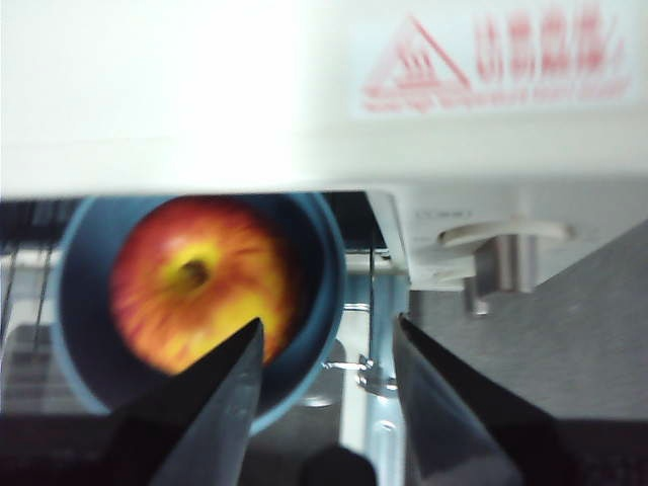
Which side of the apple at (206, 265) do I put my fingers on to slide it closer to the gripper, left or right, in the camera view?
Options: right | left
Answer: left
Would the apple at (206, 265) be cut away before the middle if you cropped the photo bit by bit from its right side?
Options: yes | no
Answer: no
